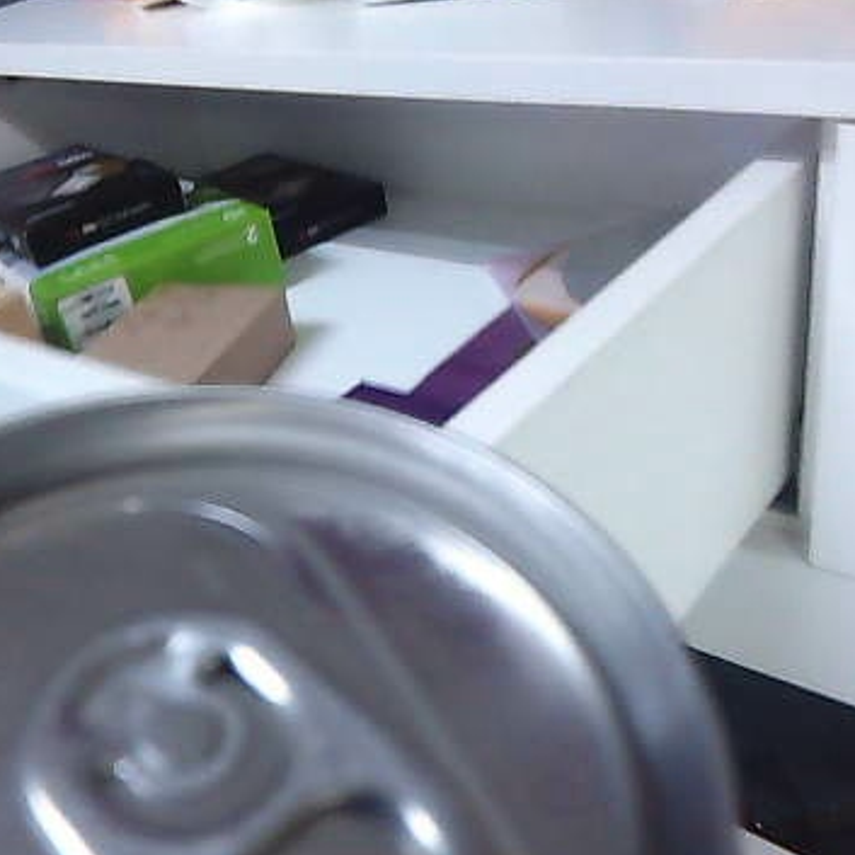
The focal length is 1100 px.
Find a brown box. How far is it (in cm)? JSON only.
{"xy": [199, 333], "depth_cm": 55.1}
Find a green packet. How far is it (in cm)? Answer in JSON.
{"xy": [221, 240], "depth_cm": 59.9}
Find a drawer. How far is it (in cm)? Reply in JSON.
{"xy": [657, 405], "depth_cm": 35.8}
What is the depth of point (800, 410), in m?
0.467
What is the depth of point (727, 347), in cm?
39.2
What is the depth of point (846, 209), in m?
0.382
